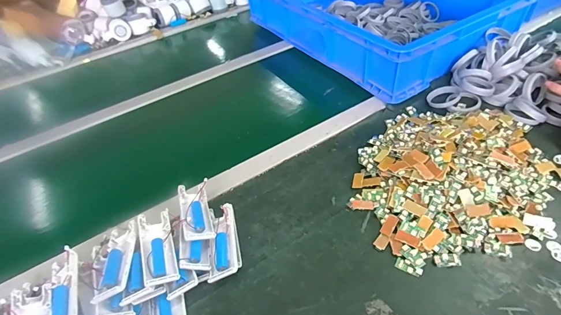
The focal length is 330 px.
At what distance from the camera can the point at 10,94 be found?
910 millimetres

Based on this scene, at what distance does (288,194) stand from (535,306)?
330mm

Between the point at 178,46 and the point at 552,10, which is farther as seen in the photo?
the point at 178,46

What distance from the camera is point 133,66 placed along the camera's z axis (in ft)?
3.346

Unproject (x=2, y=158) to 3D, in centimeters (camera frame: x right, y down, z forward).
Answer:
(-54.1, 0.2, 64.2)

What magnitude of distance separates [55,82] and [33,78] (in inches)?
2.08

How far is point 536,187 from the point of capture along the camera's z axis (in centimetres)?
47.6

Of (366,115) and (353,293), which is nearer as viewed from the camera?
(353,293)

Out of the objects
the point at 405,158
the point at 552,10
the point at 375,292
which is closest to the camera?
the point at 375,292

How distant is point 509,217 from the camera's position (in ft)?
1.459

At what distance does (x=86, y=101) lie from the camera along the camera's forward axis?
1.059m

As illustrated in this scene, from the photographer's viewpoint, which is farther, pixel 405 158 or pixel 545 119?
pixel 545 119

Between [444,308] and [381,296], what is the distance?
7.0 cm

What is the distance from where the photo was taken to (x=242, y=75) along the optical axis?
32.45 inches

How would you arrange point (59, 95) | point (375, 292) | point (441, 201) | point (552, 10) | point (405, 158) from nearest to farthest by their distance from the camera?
1. point (375, 292)
2. point (441, 201)
3. point (405, 158)
4. point (552, 10)
5. point (59, 95)

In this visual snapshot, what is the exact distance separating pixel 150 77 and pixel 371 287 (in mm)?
969

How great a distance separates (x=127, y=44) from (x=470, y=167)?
3.038 ft

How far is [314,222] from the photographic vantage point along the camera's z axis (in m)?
0.480

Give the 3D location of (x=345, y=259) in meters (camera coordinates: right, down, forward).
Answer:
(0.086, 0.134, 0.435)

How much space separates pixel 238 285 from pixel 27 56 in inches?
37.75

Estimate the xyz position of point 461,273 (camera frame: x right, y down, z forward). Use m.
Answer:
(0.222, 0.143, 0.405)

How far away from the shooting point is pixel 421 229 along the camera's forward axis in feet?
1.434

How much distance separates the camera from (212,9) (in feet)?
3.448
